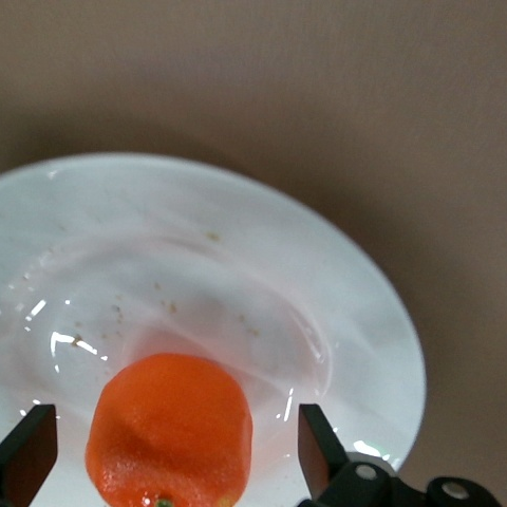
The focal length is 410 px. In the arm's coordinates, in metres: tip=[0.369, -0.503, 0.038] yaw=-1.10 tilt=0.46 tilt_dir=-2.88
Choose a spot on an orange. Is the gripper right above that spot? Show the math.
Orange: at (171, 430)
Going straight down, the gripper lands at: (178, 412)
Offset right in the image ≈ 0.000 m
Offset up in the image ≈ 0.001 m
Image right, in the arm's axes = (cos(yaw), sin(yaw)) = (cos(-1.10), sin(-1.10)) = (0.454, -0.891)
Image up, in the arm's axes = (-sin(yaw), cos(yaw)) = (0.891, 0.454)
Move = offset right · image right + offset up · image up = 0.000 · (0.454, -0.891) + 0.001 · (0.891, 0.454) = (0.001, 0.000) m
Target = tip + move = (0.369, -0.503) + (0.001, 0.000) = (0.370, -0.503) m
Distance to move = √(0.001² + 0.000²) = 0.001 m
Lined up (within 0.02 m)? 0.001 < 0.02, so yes
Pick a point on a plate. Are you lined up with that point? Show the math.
Plate: at (72, 268)
Going straight down, the gripper lands at: (178, 412)
Offset right in the image ≈ -0.048 m
Offset up in the image ≈ 0.045 m
Image right, in the arm's axes = (cos(yaw), sin(yaw)) = (cos(-1.10), sin(-1.10)) = (0.454, -0.891)
Image up, in the arm's axes = (-sin(yaw), cos(yaw)) = (0.891, 0.454)
Move = offset right · image right + offset up · image up = -0.048 · (0.454, -0.891) + 0.045 · (0.891, 0.454) = (0.018, 0.063) m
Target = tip + move = (0.369, -0.503) + (0.018, 0.063) = (0.387, -0.440) m
Distance to move = √(0.018² + 0.063²) = 0.066 m
Lined up (within 0.02 m)? 0.066 ≥ 0.02, so no
